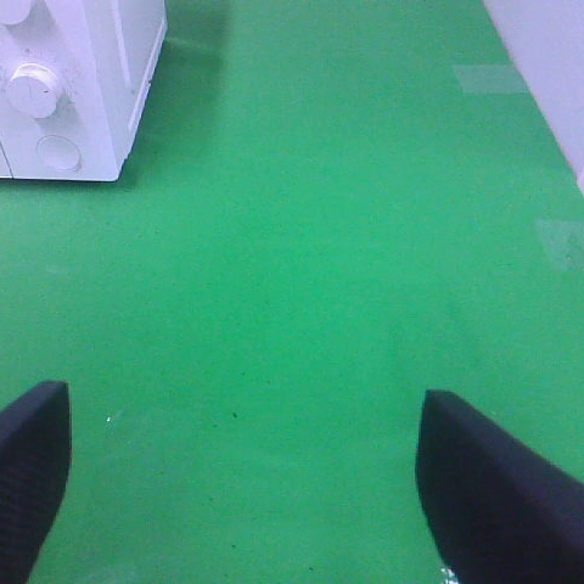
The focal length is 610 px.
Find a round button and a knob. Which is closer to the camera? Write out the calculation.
Round button: at (57, 151), depth ≈ 50.0 cm
Knob: at (35, 90), depth ≈ 44.1 cm
Comparison: 44.1 < 50.0
Answer: knob
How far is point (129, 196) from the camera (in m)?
0.538
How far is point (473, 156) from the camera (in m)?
0.575
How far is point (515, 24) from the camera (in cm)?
67.7
